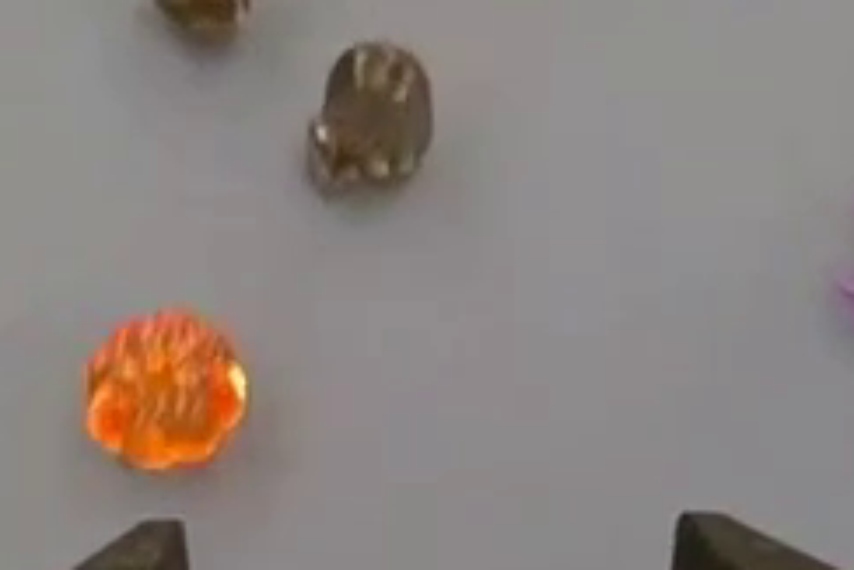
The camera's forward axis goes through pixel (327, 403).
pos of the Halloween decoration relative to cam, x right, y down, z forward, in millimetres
[-23, -2, 165]
